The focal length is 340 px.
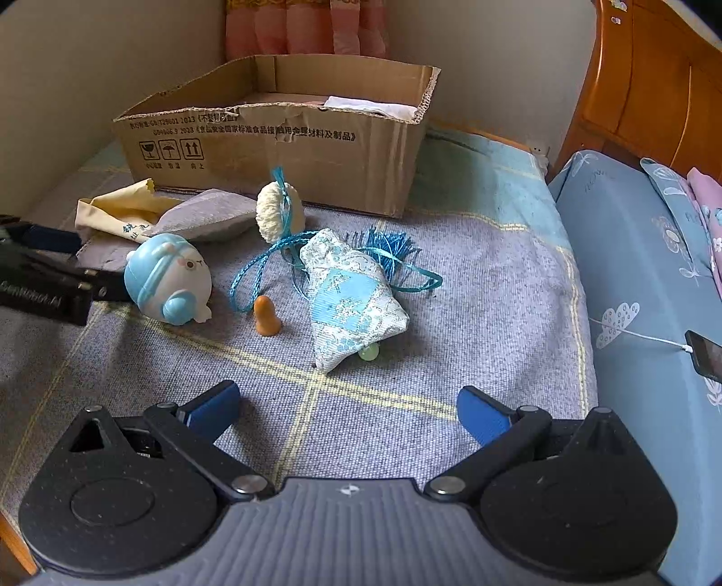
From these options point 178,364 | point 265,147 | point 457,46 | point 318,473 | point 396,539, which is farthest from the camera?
point 457,46

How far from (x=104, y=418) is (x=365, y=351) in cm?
11.2

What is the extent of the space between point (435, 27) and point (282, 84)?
2.333ft

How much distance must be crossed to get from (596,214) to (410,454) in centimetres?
76.7

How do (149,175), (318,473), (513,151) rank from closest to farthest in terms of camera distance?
(318,473)
(149,175)
(513,151)

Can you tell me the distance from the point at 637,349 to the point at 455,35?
94.3 centimetres

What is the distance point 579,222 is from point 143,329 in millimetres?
885

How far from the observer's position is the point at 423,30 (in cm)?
72.2

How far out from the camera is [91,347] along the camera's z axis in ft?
0.517

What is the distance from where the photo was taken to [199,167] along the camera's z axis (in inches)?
8.93

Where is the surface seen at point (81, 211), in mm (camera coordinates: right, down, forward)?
(-207, -76, 187)

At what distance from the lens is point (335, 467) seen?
0.131 m

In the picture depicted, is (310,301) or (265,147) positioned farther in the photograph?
(265,147)

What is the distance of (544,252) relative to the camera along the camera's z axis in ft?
0.697

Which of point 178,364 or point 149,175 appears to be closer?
point 178,364

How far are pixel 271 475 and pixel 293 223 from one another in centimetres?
14.2

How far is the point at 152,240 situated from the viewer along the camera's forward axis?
0.146 metres

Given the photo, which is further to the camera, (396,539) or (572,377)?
(572,377)

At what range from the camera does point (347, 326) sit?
0.154 m

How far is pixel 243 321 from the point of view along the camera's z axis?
0.176m

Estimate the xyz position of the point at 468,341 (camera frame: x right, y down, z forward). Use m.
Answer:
(0.062, 0.017, 0.170)

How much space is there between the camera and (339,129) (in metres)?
0.183

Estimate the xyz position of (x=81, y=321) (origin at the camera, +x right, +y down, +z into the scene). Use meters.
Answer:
(-0.134, 0.006, 0.127)
